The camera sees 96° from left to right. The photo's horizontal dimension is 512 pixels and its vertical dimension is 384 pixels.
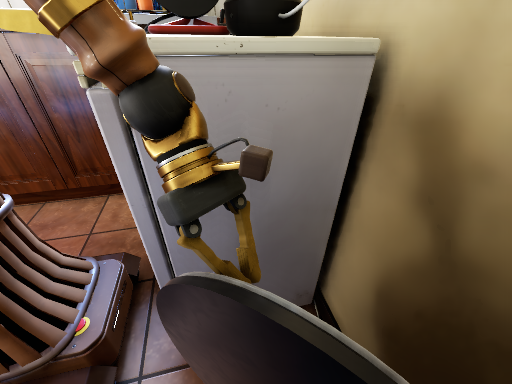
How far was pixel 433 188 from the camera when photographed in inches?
14.39

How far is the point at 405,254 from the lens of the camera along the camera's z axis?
43.6 cm

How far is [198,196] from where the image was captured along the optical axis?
22.5 cm

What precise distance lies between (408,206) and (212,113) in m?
0.381

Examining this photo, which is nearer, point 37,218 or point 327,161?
point 327,161

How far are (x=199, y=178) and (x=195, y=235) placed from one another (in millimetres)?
57

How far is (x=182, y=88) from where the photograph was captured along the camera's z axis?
0.220 metres

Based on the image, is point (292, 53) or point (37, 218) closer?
point (292, 53)

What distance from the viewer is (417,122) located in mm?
378

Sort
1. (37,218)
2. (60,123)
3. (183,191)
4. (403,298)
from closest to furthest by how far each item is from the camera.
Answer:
(183,191) < (403,298) < (60,123) < (37,218)

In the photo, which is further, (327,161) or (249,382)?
(327,161)

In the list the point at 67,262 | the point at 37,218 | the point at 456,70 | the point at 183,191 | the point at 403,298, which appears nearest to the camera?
the point at 183,191

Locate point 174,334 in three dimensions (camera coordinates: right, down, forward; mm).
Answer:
(-129, 225, 366)

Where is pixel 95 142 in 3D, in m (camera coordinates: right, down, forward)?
(-0.818, -0.252, 1.181)

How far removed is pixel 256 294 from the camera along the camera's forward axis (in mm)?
195

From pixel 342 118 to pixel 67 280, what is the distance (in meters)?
0.817

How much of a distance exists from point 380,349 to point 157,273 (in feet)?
1.829

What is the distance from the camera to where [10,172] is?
1.166m

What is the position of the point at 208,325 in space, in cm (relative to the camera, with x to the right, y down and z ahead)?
(-5.3, 14.9, 25.9)

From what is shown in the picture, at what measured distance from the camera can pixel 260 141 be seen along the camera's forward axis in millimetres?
434

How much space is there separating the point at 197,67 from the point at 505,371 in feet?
1.925

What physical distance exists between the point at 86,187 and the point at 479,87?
166.5 centimetres

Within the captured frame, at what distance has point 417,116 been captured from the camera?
14.84 inches
